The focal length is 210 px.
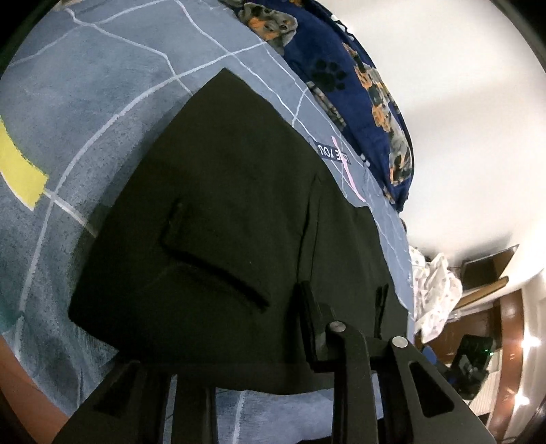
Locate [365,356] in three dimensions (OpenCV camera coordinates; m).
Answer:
(0.030, 0.041, 0.056)

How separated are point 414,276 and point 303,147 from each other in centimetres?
121.6

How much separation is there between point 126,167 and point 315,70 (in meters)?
0.400

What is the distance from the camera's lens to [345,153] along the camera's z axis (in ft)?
1.253

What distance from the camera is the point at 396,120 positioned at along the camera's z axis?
467mm

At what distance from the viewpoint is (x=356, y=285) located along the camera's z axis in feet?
0.683

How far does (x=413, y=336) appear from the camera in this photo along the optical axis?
0.624 metres

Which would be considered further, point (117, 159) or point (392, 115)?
point (392, 115)

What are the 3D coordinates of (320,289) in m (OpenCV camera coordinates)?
(0.034, 0.042, 0.146)

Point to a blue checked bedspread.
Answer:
(68, 113)

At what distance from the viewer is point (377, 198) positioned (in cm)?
48.3

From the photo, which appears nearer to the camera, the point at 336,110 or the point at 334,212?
the point at 334,212

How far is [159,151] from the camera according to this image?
0.233 ft

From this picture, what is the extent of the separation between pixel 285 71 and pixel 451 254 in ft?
5.280

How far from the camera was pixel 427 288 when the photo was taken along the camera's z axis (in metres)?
1.034

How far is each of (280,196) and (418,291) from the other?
135.3cm

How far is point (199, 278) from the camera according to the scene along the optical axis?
0.077 m

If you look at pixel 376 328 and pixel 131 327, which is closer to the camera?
pixel 131 327
